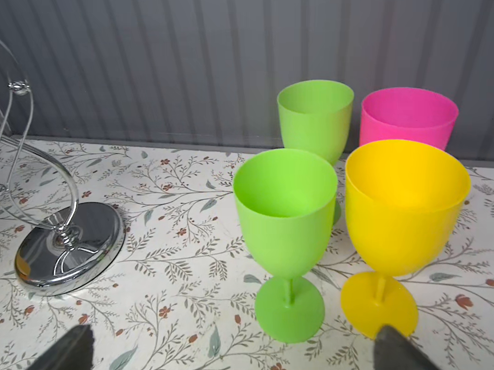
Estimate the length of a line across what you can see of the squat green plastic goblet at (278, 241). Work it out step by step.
Actual size: about 18.5 cm
Endpoints: (269, 335), (288, 149)
Size in pixels = sqrt((288 - 269)^2 + (335 - 149)^2) = 187 px
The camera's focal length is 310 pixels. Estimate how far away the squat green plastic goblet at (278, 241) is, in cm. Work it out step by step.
Distance from the camera = focal length * actual size / size in pixels = 310 * 18.5 / 187 = 30.7 cm
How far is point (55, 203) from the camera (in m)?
0.540
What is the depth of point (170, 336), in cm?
33.4
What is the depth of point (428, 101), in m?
0.326
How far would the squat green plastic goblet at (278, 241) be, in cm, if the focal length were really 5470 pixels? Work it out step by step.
Distance from the camera = focal length * actual size / size in pixels = 5470 * 18.5 / 187 = 541.1 cm
